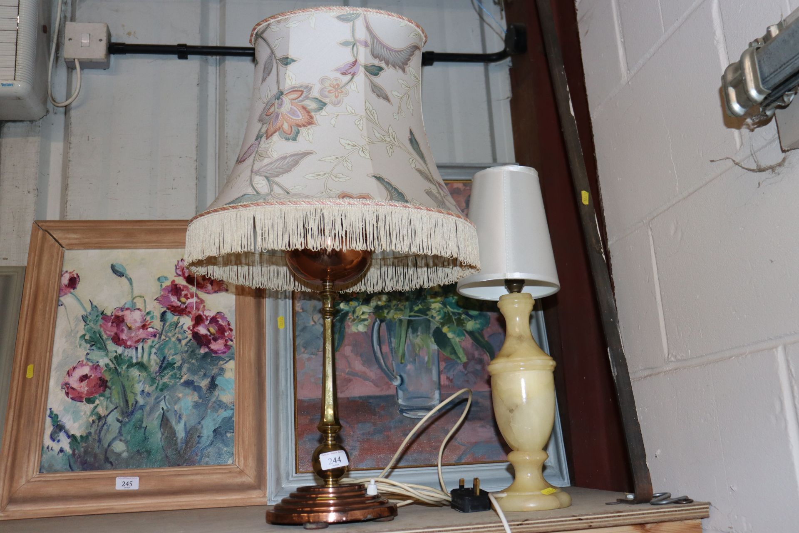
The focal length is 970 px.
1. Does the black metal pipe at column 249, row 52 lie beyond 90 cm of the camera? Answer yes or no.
yes
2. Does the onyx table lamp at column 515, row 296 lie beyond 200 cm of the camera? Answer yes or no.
no
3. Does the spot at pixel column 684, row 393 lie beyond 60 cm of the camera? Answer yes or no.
yes
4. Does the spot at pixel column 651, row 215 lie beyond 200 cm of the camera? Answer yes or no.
no
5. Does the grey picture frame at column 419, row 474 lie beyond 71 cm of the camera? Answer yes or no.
yes
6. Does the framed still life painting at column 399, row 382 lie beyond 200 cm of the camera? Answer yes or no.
no
